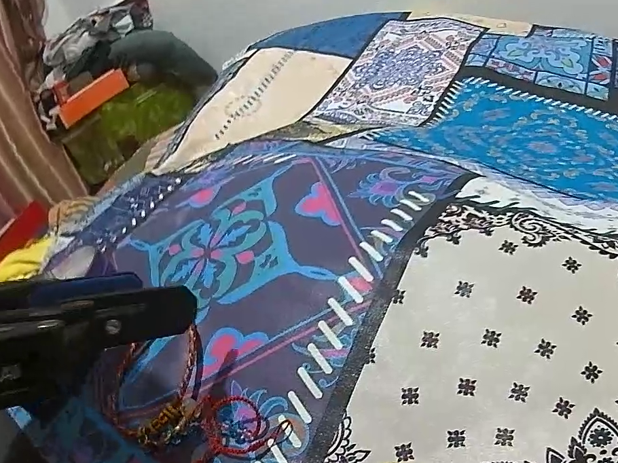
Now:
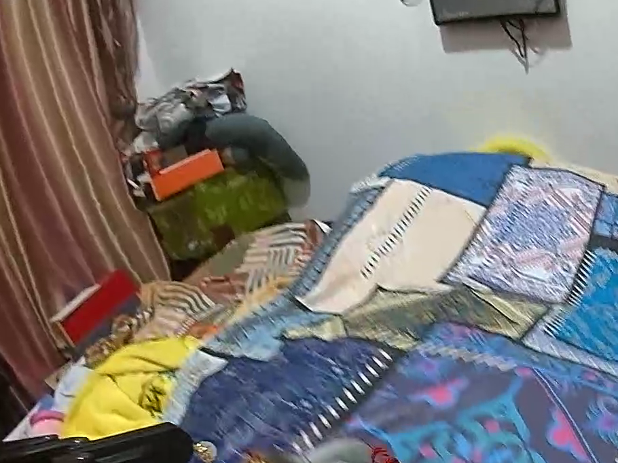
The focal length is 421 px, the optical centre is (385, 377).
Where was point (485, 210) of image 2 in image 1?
[351, 62]
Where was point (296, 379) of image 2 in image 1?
[100, 224]
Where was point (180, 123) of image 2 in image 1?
[84, 51]
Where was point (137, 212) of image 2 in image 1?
[52, 145]
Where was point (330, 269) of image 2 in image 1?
[185, 138]
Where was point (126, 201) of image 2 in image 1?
[40, 137]
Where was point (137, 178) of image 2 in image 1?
[49, 112]
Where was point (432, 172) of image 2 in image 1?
[301, 38]
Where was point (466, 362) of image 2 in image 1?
[244, 164]
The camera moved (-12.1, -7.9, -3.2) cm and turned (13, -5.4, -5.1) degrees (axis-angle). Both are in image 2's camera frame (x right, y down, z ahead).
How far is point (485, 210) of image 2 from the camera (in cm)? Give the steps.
Match in image 1: (351, 62)
Lens distortion: too large to triangulate
Estimated depth ≈ 61.3 cm
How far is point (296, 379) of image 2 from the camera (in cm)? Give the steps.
Match in image 1: (100, 224)
Lens distortion: too large to triangulate
Estimated depth ≈ 33.8 cm
